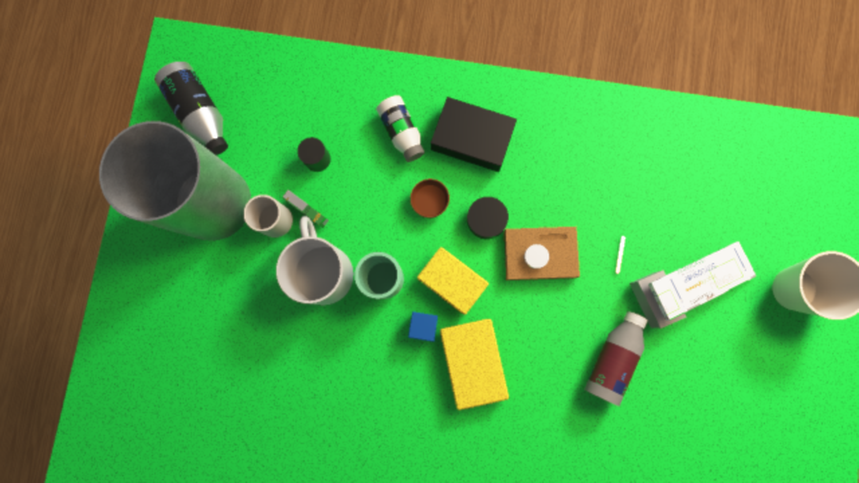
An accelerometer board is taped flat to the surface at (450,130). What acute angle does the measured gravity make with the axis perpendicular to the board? ~0 deg.
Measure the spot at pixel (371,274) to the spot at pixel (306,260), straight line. ~0.10 m.
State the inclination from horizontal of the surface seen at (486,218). ~0 deg.
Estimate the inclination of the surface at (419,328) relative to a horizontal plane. ~0 deg.
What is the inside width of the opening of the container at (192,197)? ~0.12 m.
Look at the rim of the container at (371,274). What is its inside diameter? ~0.05 m.
